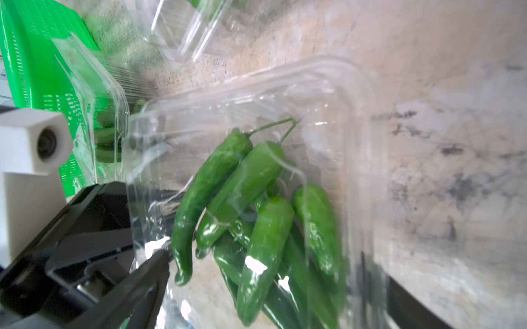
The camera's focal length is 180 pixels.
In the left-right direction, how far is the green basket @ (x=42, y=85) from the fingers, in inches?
Left by 10.7 in
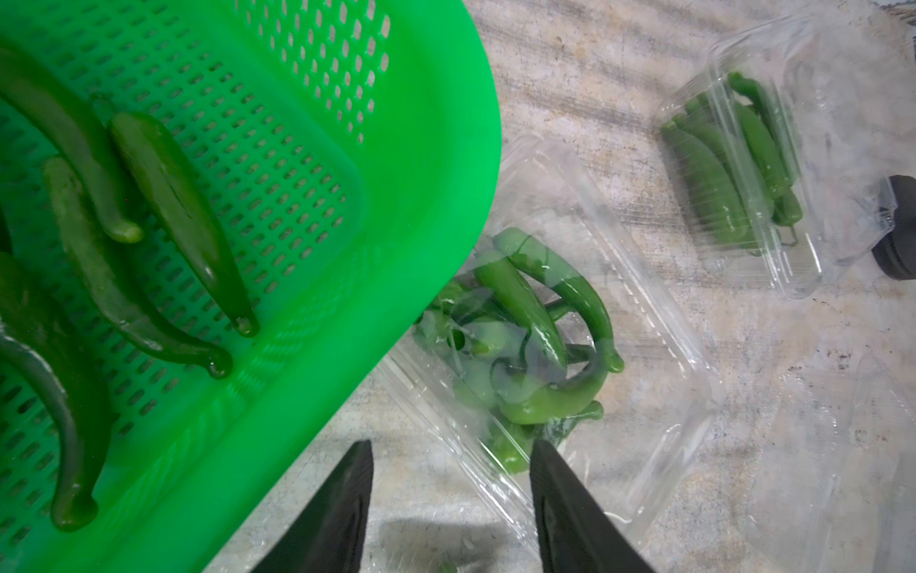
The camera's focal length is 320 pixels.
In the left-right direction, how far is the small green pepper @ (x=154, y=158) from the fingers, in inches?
Left by 4.9 in
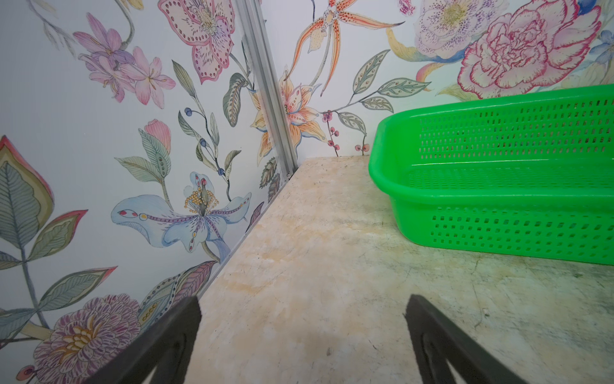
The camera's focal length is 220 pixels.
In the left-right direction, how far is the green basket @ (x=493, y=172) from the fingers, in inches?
Right by 11.9 in
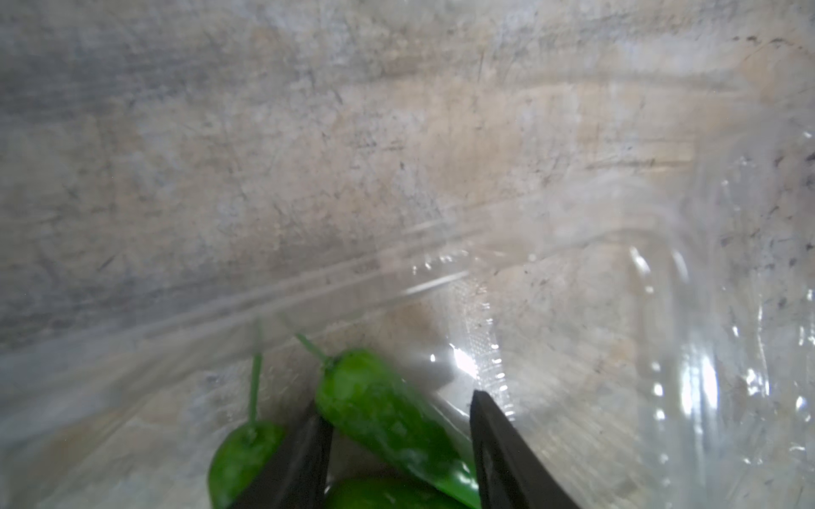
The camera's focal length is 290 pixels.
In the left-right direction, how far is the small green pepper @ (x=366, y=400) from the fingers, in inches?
Left by 0.4 in
